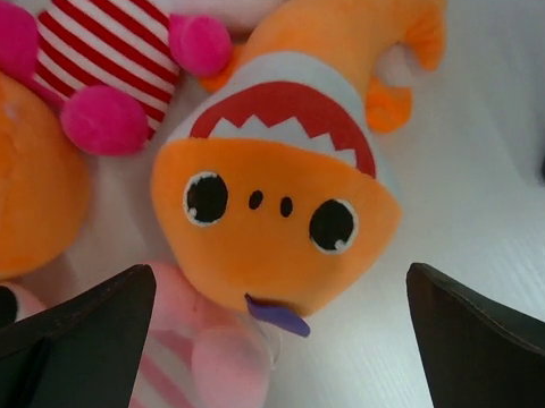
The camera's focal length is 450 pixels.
1. distance camera point x=384, y=306
In cm, please. Roughly is fine.
26
2. Give me the direct distance from point x=447, y=205 to point x=468, y=127. In cm, please. Roughly is fine.
5
3. what is distance of point x=167, y=282 to the camera
In cm, please. Roughly is fine.
23
4. Estimate how far from the lens point x=468, y=127 is. In cm, please. Roughly is fine.
26
5. Between point x=31, y=54 and point x=384, y=306, what's the distance? In cm, please. Roughly is fine.
24
